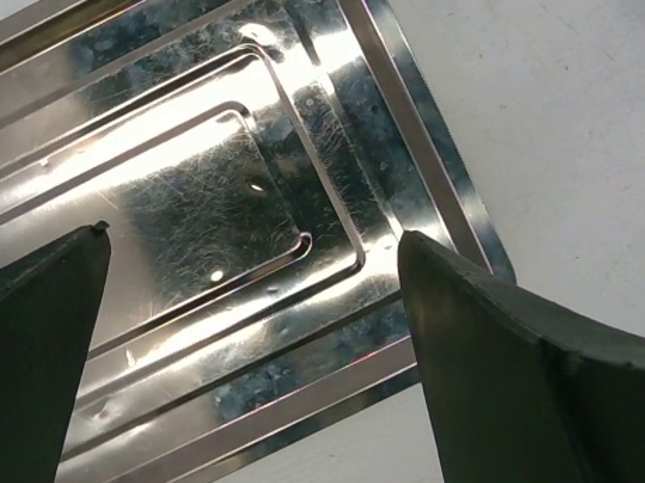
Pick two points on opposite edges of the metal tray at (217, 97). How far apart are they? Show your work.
True span ≈ 26.3 cm
Opposite edges: (25, 8), (251, 459)
Apparent span = √((251 − 25)² + (459 − 8)²) = 504 px
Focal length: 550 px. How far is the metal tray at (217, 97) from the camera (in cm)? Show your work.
Distance = focal length × true span ÷ apparent span = 550 × 26.3 ÷ 504 = 28.7 cm
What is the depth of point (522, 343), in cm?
7.5
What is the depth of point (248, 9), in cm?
27.9
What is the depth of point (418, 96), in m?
0.282
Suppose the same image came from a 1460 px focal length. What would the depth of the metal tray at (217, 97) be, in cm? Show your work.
Distance = focal length × true span ÷ apparent span = 1460 × 26.3 ÷ 504 = 76.2 cm
